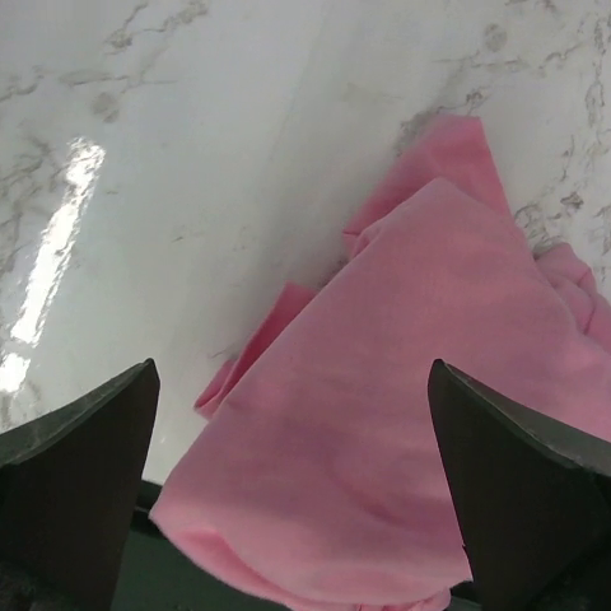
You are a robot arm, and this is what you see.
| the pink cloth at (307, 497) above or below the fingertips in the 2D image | below |
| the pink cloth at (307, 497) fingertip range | 6cm |
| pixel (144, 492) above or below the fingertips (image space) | below |
